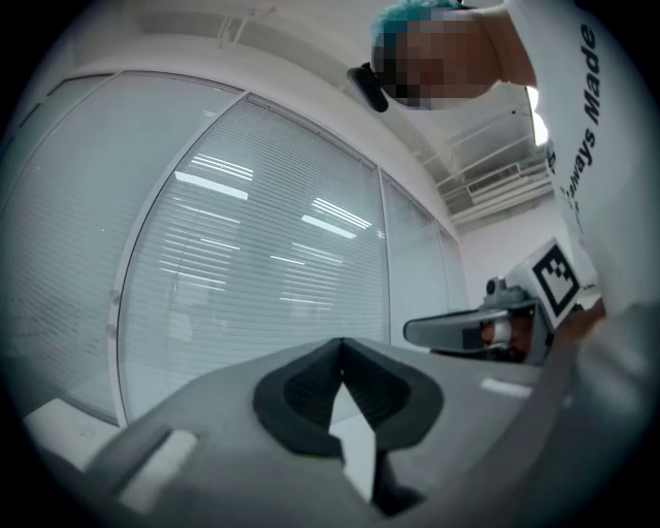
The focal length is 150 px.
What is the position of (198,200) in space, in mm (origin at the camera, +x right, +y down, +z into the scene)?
(-529, -251, 480)

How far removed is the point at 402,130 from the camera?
2.052 meters

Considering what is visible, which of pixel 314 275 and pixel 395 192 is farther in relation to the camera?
pixel 395 192

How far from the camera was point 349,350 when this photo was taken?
9.5cm

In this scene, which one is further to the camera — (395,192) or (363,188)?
(395,192)

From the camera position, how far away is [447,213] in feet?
9.193

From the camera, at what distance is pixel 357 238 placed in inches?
37.67

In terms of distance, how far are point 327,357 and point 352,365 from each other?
0.019 meters

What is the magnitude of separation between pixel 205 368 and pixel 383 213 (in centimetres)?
140.7

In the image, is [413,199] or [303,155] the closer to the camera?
[303,155]

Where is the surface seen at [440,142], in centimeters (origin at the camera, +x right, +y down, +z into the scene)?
(196.9, -220.0, 205.1)

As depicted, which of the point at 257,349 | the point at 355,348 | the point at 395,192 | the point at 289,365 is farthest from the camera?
the point at 395,192

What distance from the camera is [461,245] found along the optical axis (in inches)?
117.70

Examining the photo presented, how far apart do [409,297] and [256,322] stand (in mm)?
1122

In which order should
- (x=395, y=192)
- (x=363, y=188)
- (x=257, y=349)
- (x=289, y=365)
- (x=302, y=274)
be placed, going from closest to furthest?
(x=289, y=365) < (x=257, y=349) < (x=302, y=274) < (x=363, y=188) < (x=395, y=192)

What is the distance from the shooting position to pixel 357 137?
4.455 feet

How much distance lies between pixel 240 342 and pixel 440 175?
418.1 cm

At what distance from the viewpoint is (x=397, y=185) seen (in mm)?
1592

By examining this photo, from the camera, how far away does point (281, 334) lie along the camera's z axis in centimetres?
56.3

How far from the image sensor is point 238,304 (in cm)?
50.2

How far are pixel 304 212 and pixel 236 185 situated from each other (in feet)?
1.151

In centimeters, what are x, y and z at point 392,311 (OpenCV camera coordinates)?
(41.2, 33.0, 100.1)

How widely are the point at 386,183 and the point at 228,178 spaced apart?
4.535 ft
